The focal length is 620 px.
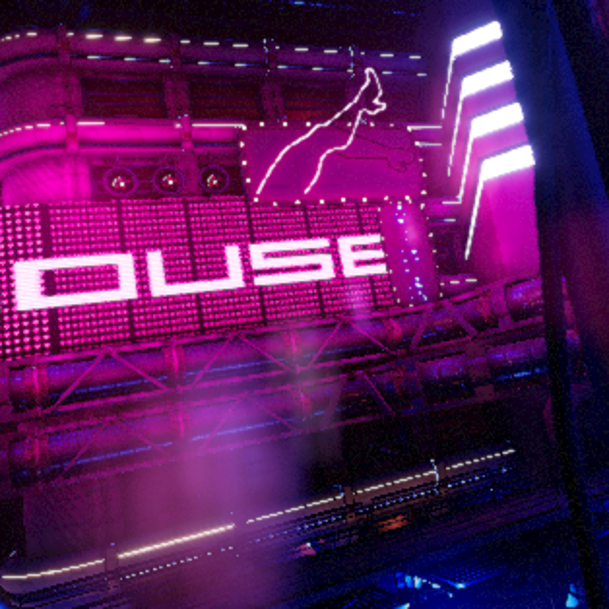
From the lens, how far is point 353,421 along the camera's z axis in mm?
27036

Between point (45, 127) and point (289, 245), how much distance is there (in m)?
12.1

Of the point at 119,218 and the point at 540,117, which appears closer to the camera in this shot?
the point at 540,117

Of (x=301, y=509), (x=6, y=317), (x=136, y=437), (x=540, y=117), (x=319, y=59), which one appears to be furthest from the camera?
(x=319, y=59)

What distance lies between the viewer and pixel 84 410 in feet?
89.7

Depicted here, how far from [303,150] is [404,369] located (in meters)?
13.1

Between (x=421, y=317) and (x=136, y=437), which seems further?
(x=421, y=317)

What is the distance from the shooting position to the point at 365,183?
32371mm

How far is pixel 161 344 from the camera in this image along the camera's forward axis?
26555mm

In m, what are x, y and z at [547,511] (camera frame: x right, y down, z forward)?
(7.76, 6.48, 19.19)

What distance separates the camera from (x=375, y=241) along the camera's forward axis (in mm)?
31839

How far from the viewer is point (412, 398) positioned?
24247mm

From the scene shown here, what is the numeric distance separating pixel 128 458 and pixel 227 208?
1174 cm

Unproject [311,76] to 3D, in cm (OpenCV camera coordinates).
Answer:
(54, -1300, 3461)

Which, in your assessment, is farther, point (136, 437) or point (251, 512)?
point (251, 512)

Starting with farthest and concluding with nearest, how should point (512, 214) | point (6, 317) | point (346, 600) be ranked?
point (512, 214)
point (6, 317)
point (346, 600)

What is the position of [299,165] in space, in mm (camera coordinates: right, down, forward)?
(-78, -7148, 31515)

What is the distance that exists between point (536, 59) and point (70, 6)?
36.9 metres

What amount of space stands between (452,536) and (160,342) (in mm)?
13802

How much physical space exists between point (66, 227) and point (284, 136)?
36.3ft

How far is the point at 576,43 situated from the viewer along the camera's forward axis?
60 centimetres

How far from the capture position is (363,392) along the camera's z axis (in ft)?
89.1

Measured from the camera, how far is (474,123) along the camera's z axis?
109ft
